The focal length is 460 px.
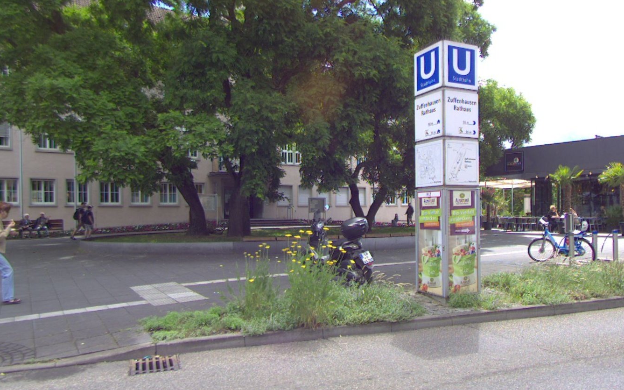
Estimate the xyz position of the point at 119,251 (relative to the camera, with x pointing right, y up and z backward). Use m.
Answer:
(-5.92, -1.66, -14.14)

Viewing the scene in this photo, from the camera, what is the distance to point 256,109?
461 inches

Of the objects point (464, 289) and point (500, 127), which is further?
point (500, 127)

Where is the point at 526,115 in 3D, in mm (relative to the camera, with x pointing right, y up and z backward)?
(9828, 3482, -21112)

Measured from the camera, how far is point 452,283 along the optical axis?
287 inches

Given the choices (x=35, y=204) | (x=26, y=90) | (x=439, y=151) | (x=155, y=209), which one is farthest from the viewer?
(x=155, y=209)

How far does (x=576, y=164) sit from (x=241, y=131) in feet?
60.4

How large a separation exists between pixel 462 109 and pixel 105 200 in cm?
2802

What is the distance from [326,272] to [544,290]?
13.5 feet

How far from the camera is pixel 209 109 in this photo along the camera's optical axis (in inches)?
469

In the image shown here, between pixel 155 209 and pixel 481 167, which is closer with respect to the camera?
pixel 481 167

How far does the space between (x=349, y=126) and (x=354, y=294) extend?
267 inches

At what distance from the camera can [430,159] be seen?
24.5 feet

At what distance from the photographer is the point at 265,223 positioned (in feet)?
104

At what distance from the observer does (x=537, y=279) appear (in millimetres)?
8055

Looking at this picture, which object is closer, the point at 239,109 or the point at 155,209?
the point at 239,109

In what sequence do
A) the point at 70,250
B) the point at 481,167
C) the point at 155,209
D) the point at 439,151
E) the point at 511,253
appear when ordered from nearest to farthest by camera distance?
the point at 439,151 < the point at 511,253 < the point at 70,250 < the point at 481,167 < the point at 155,209

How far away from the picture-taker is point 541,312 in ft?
23.6

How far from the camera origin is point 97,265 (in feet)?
37.8

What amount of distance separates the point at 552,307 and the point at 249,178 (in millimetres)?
7866

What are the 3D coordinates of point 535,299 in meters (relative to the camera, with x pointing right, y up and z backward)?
(3.60, -1.62, -7.34)

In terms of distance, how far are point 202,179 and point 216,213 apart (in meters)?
2.61

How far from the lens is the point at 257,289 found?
20.9ft
